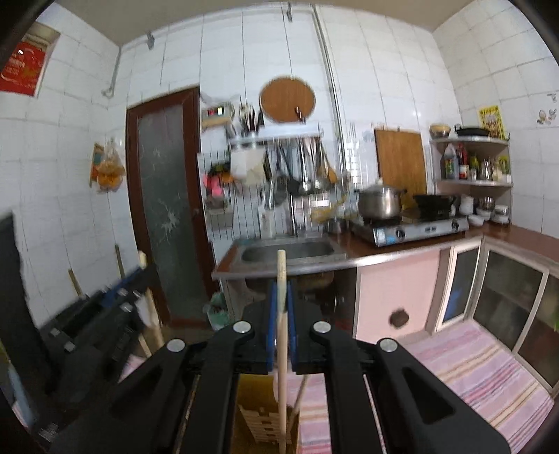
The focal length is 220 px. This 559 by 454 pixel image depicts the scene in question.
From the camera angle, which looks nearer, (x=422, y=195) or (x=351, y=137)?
(x=422, y=195)

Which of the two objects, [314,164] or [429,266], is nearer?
[429,266]

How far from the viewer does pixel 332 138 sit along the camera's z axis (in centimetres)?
130.4

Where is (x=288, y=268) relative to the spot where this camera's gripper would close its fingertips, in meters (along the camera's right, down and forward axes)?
(0.029, 0.120, 0.728)

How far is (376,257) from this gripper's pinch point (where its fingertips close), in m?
0.84

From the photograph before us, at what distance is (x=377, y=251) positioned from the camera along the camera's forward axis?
899 mm

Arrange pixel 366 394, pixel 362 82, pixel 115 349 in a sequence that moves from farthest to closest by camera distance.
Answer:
pixel 362 82 > pixel 115 349 > pixel 366 394

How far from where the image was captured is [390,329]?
102.5cm

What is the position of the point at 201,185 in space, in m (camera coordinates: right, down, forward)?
(-0.529, -0.287, 1.349)

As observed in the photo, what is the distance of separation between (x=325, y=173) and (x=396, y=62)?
126.4 cm

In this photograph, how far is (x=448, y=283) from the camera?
91.7cm

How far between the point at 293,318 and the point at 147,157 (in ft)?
5.48

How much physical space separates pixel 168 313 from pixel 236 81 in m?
1.89

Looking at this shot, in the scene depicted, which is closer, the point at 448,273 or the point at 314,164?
the point at 448,273

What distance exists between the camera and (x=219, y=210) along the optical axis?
122.7 centimetres

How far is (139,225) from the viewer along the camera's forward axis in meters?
1.39

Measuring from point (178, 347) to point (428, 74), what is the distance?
2.28 m

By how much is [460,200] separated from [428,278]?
0.91 meters

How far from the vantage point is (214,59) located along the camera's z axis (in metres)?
1.16

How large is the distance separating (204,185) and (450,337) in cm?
184.4

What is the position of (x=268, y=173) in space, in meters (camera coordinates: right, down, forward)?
(-0.071, -0.338, 1.270)

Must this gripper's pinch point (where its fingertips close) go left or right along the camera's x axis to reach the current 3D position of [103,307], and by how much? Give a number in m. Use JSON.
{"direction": "left", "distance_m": 0.128}

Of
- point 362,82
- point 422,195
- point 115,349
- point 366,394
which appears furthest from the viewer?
point 362,82

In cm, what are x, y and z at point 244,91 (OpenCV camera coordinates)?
(-24.4, -92.9, 122.9)

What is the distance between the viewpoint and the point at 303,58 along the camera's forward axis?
1.19 metres

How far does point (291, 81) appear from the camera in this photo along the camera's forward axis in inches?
47.44

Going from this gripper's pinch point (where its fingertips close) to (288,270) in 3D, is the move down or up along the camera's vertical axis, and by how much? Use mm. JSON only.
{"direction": "down", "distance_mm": 127}
